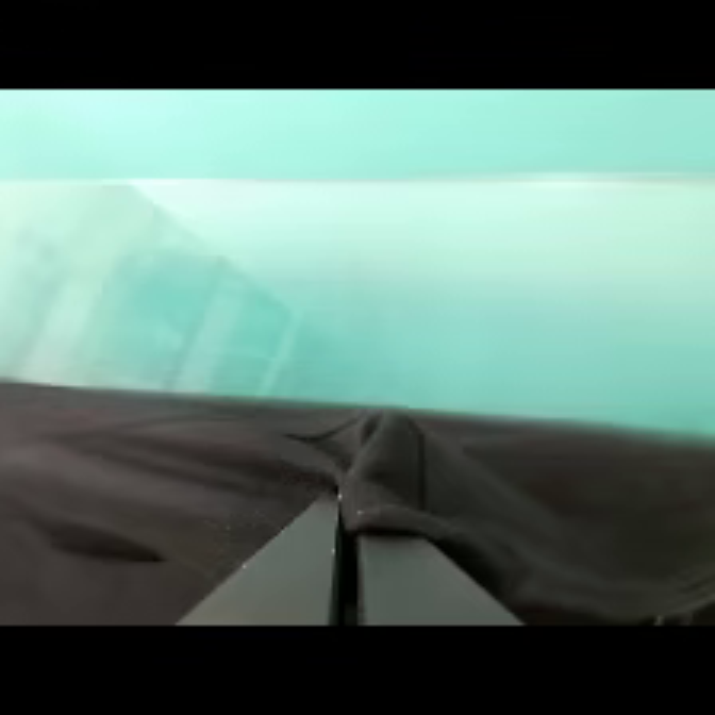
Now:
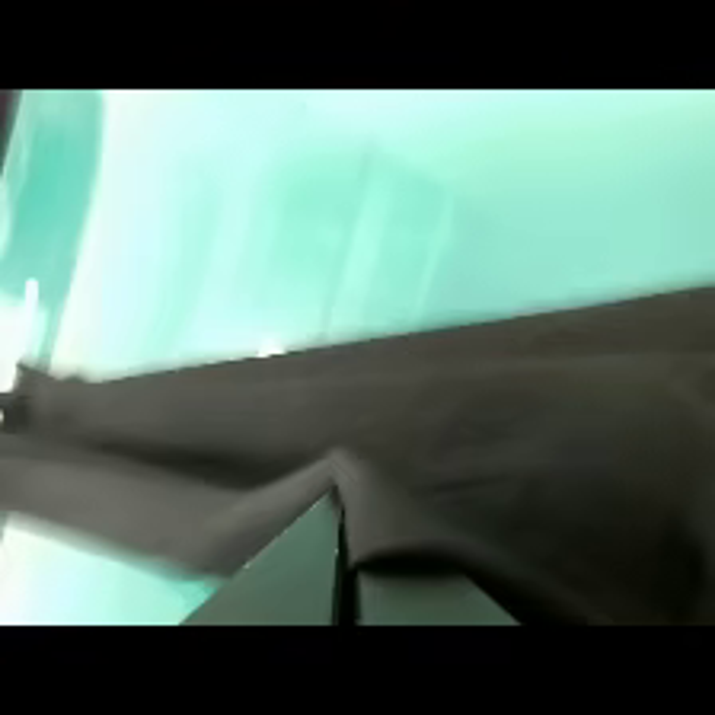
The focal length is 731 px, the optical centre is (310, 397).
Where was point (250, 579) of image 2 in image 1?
on the gripper
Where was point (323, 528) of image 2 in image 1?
on the gripper
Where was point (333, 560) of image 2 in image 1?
on the gripper
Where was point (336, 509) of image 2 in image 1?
on the gripper
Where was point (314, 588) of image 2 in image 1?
on the gripper
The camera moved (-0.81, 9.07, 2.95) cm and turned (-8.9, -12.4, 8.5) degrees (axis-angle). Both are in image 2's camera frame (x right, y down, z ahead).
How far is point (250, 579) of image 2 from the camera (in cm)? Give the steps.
Same point in image 1: it moves with the camera, so can't triangulate
Depth ~ 11.7 cm
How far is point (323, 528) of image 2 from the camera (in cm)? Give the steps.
Same point in image 1: it moves with the camera, so can't triangulate
Depth ~ 13.9 cm
